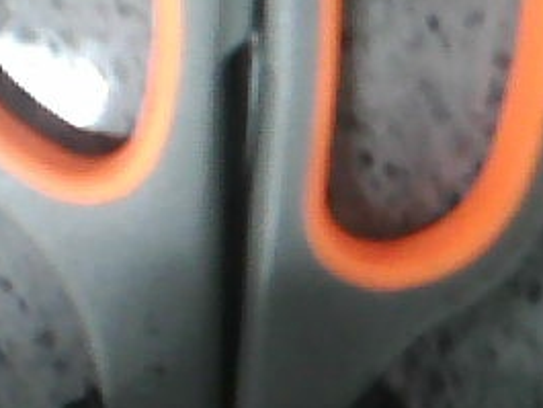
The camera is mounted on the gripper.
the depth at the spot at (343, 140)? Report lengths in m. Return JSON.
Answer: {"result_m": 0.106}
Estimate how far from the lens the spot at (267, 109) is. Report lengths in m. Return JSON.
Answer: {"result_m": 0.095}
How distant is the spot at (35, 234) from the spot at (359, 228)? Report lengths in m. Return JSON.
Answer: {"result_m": 0.034}
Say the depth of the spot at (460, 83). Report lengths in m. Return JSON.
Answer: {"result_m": 0.104}
